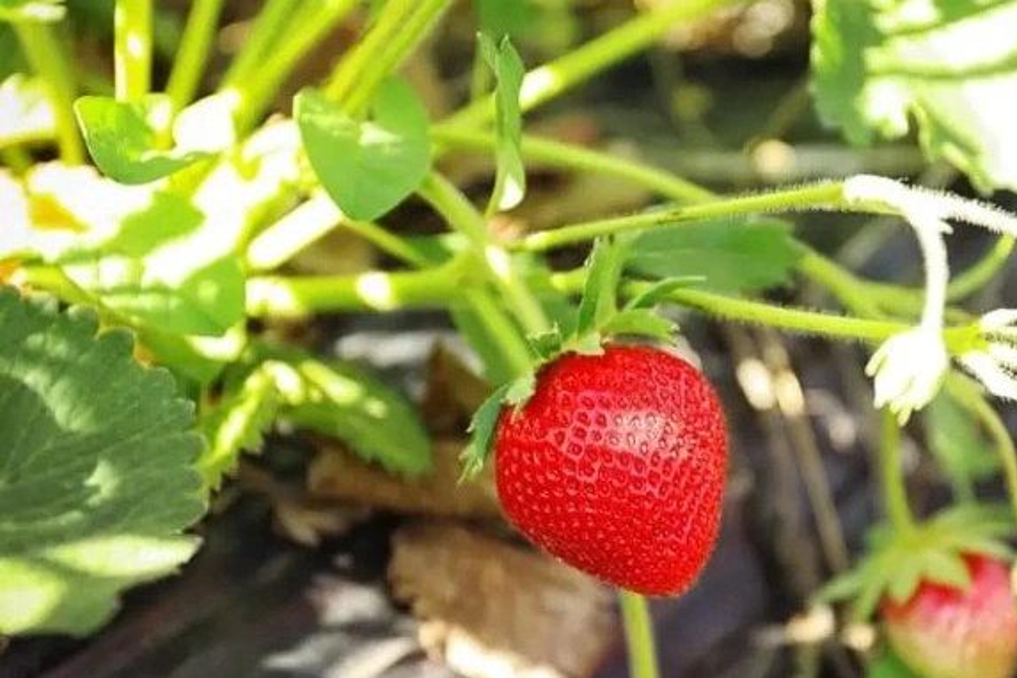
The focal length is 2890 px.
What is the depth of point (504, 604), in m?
0.446
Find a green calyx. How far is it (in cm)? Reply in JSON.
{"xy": [918, 558], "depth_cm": 46.4}
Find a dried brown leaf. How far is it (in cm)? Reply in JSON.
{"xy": [501, 611], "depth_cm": 44.5}
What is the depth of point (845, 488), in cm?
49.9
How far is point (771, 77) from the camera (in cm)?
58.4
